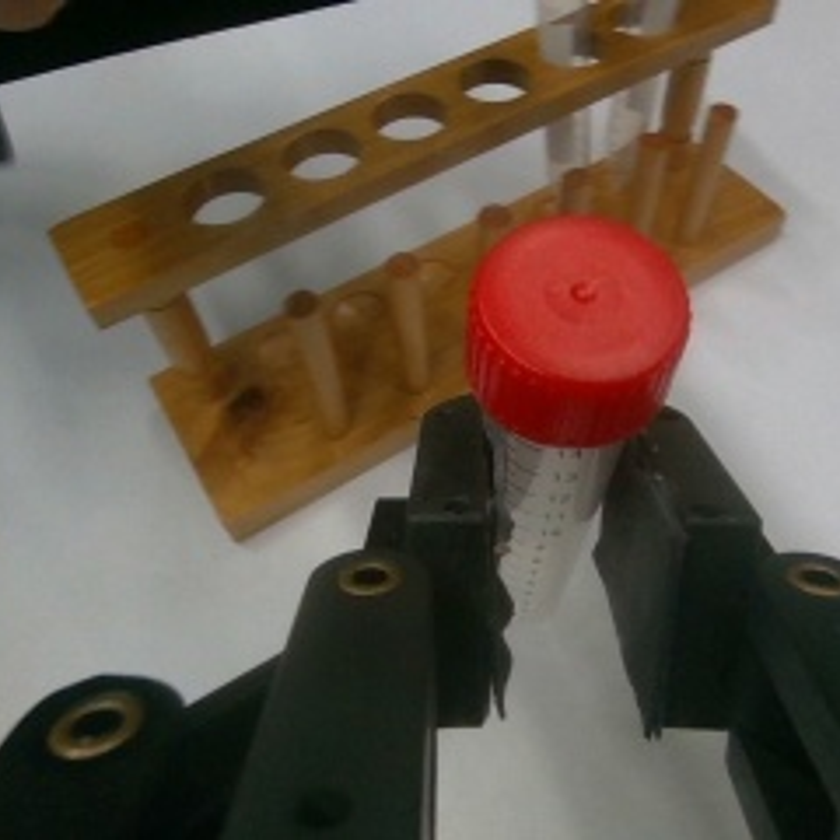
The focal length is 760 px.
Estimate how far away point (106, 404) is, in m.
0.272
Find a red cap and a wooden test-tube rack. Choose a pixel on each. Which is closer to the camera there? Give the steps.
Red cap: pixel (575, 323), depth ≈ 6.7 cm
Wooden test-tube rack: pixel (260, 421), depth ≈ 24.9 cm
Compare the depths: 6.7 < 24.9
Closer to the camera: red cap
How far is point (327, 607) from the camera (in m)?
0.066
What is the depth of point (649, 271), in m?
0.069
